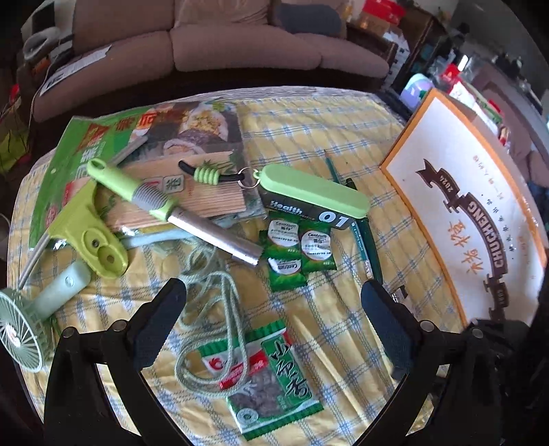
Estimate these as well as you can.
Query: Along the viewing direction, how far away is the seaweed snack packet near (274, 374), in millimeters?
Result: roughly 126 mm
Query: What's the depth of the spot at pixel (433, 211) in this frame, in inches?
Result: roughly 8.5 in
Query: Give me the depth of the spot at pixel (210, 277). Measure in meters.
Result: roughly 0.154 m
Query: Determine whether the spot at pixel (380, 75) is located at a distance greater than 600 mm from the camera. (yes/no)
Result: yes
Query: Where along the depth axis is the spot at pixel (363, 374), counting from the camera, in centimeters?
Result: roughly 13.9 cm
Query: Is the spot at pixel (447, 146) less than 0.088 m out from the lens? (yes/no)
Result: no
